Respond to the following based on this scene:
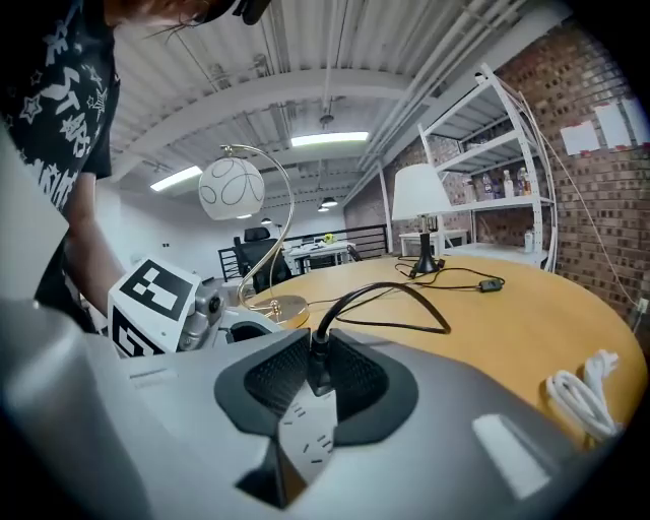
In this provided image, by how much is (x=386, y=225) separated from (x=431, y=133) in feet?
7.055

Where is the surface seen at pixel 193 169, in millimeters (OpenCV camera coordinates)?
(-1902, -1248, 1631)

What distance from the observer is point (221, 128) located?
5.215 ft

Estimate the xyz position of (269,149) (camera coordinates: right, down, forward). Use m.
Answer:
(-1.055, -2.021, 2.501)

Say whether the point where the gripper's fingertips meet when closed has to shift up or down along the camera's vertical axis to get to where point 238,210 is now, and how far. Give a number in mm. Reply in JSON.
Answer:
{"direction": "up", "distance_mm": 130}

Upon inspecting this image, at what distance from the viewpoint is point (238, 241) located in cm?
382.0

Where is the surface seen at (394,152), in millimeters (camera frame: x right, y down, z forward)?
(1270, -1863, 2338)

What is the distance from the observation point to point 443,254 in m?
1.204

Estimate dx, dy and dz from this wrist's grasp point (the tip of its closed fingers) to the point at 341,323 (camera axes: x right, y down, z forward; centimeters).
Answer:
(3.9, 7.5, 16.4)

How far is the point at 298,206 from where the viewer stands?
4.626 metres

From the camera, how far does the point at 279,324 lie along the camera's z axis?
25.0 cm

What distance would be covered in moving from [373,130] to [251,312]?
3285 millimetres

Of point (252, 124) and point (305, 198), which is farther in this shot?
point (305, 198)

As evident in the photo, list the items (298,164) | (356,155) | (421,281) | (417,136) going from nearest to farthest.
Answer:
(421,281), (417,136), (356,155), (298,164)

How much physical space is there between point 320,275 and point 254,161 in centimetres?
308.2

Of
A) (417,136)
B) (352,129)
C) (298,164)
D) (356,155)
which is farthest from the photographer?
(298,164)

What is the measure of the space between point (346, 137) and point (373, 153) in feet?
3.582

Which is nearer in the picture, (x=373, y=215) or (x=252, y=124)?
(x=252, y=124)

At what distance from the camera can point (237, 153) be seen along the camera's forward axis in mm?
2349

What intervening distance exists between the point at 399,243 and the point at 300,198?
326.3cm

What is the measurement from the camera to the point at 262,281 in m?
1.469

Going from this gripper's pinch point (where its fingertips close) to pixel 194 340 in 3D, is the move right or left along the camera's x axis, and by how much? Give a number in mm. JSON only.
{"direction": "left", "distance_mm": 96}

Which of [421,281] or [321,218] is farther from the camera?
[321,218]

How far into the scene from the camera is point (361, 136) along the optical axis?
172.4cm

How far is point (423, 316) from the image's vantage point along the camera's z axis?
239mm

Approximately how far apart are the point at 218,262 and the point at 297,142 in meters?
4.023

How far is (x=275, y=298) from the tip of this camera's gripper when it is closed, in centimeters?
28.3
